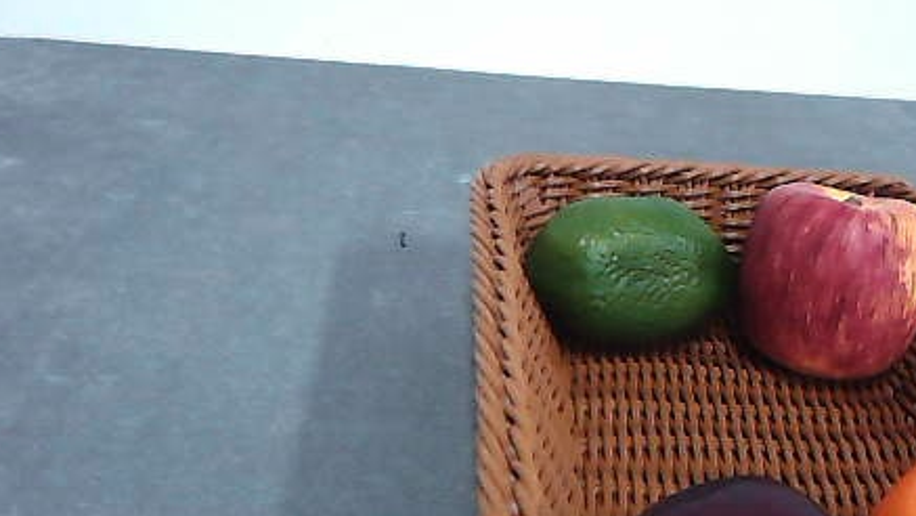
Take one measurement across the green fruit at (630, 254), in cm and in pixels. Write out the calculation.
Real size ≈ 5.7 cm
Edge pixels: (630, 198), (630, 347)
Size in the image = 347 - 198 = 149 px
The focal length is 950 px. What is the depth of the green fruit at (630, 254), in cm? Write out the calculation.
Distance = focal length × real size / size in the image = 950 × 5.7 / 149 = 36.3 cm
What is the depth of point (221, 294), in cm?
39.6
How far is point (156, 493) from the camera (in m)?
0.294
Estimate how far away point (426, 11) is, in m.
0.663
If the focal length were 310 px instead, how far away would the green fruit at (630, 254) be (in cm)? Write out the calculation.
Distance = focal length × real size / size in the image = 310 × 5.7 / 149 = 11.9 cm
